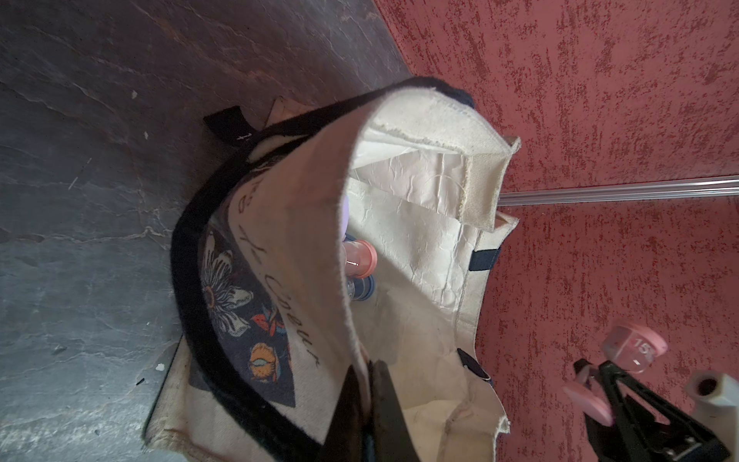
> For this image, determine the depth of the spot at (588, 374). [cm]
27.9 centimeters
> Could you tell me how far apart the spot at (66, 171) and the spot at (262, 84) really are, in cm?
18.3 centimeters
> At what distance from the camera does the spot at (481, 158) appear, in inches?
7.7 inches
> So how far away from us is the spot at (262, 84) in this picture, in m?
0.289 meters
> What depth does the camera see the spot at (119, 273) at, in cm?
19.8 centimeters
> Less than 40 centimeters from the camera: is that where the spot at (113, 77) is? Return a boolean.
True
